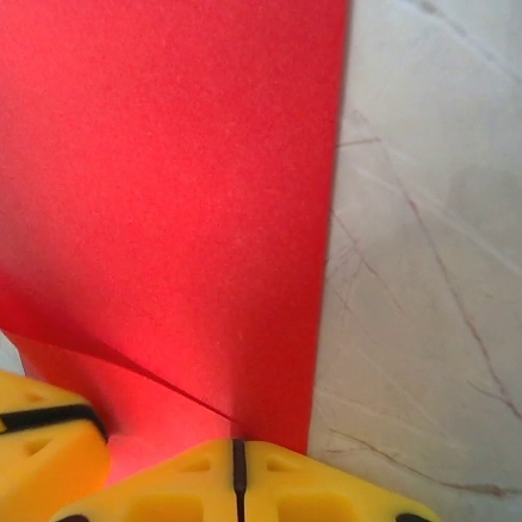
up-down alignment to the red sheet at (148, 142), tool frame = Up: 6.0 centimeters.
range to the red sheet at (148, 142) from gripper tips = 6.3 centimeters.
